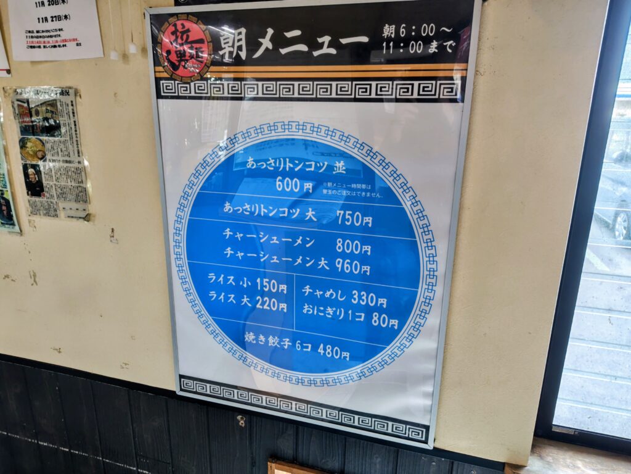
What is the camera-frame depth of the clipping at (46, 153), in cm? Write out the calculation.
Edges: (42, 87), (59, 217)
True size parallel to the image plane ≈ 30.1 cm
Size in pixels = √((59 - 42)² + (217 - 87)²) = 131 px
Focal length ≈ 420 px
Distance from the camera = focal length × true size / size in pixels = 420 × 30.1 / 131 = 96.5 cm
